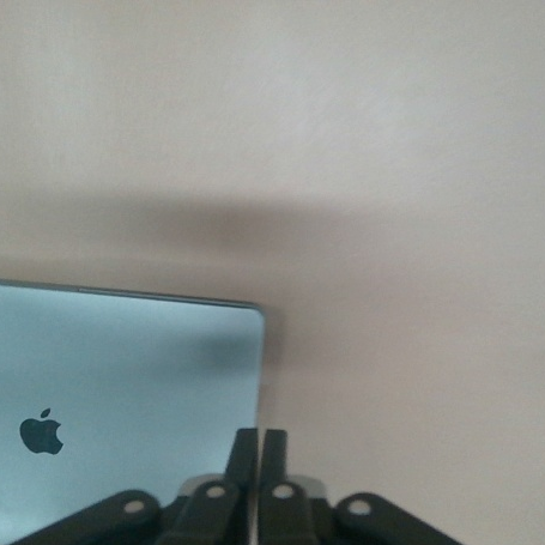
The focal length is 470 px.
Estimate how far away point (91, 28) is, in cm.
27.8
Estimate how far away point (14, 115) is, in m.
0.289
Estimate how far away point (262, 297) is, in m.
0.322
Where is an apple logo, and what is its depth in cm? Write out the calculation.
Pixel: (37, 434)
Edge pixels: (35, 420), (52, 453)
Apparent span = √((52 - 35)² + (453 - 420)²) = 37 px
True span ≈ 2.8 cm
Distance = focal length × true span / apparent span = 470 × 2.8 / 37 = 35.6 cm
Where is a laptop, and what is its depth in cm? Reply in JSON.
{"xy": [59, 398], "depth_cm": 32.8}
